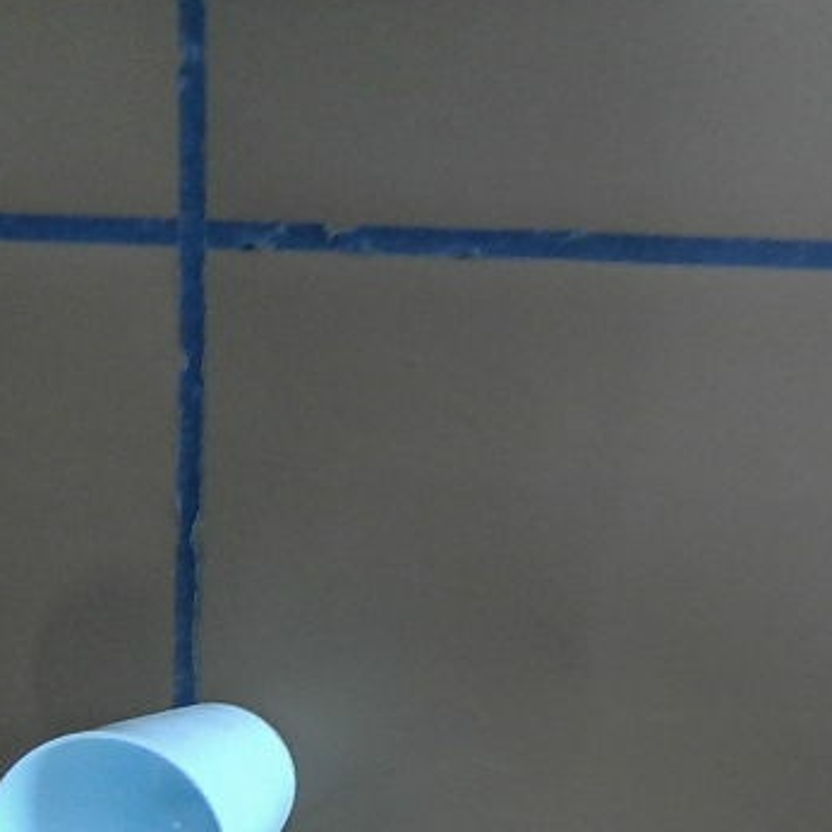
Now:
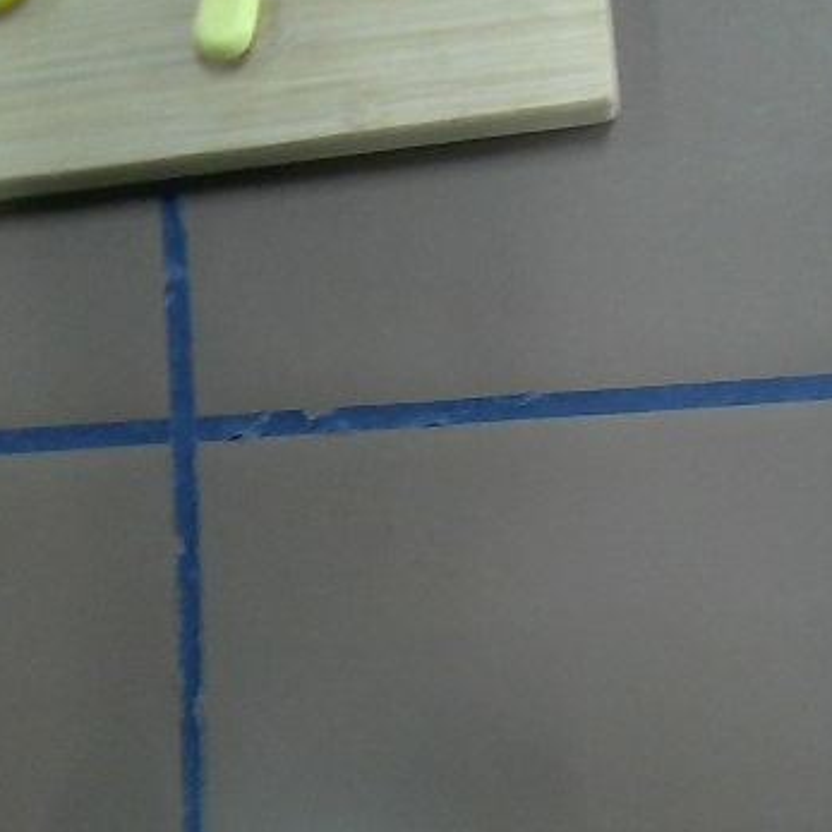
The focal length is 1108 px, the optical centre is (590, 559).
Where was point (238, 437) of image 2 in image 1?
[252, 247]
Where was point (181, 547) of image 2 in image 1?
[184, 361]
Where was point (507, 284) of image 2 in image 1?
[563, 97]
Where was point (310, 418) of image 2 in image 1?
[331, 234]
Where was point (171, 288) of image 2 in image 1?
[186, 71]
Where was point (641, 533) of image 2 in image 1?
[683, 401]
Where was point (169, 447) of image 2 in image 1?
[176, 250]
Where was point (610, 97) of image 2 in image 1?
out of view
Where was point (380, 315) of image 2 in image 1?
[417, 121]
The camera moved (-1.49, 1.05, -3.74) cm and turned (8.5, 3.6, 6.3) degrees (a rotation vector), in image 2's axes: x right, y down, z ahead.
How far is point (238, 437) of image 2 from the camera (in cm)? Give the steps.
In image 1: (252, 247)
Lens distortion: small
Corrected for the turn = (252, 247) rotated by (-8.5, -3.6, -6.3) degrees = (162, 455)
Parallax in x = 162 - 238 = -76 px
Pixels from centre = 162 - 590 = -428 px
Depth = (focal length * move right - pixels from centre * move ahead) / parallax = (1108 * (-1.49) - (-428) * (-3.74)) / (-76) = (-1650.92 - 1600.72) / (-76) = -3251.64 / (-76) = 42.8 cm
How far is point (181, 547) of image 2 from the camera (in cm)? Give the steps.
In image 1: (184, 361)
Lens distortion: small
Corrected for the turn = (184, 361) rotated by (-8.5, -3.6, -6.3) degrees = (98, 574)
Parallax in x = 98 - 181 = -83 px
Pixels from centre = 98 - 590 = -492 px
Depth = (focal length * move right - pixels from centre * move ahead) / parallax = (1108 * (-1.49) - (-492) * (-3.74)) / (-83) = (-1650.92 - 1840.08) / (-83) = -3491 / (-83) = 42.1 cm
